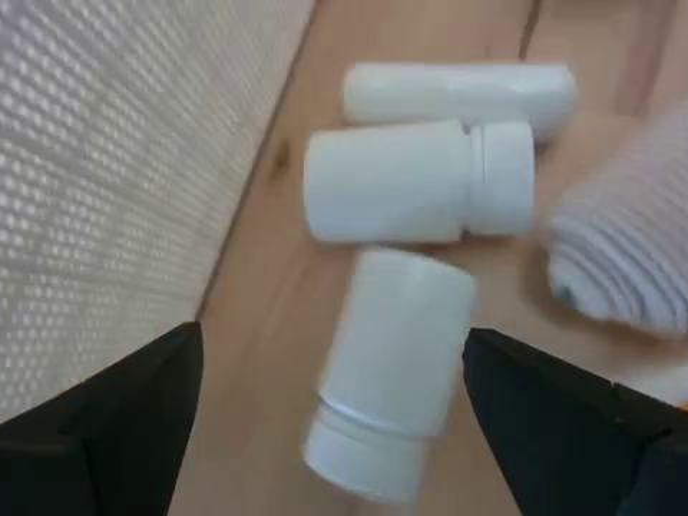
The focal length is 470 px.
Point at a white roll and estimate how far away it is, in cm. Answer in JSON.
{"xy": [457, 93], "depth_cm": 15.8}
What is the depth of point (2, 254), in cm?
9.8
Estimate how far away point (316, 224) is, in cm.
16.8
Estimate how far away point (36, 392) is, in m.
0.118
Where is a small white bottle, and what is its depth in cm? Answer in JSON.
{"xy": [392, 367], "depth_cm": 13.7}
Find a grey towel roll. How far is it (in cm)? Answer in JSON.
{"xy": [668, 245], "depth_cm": 11.9}
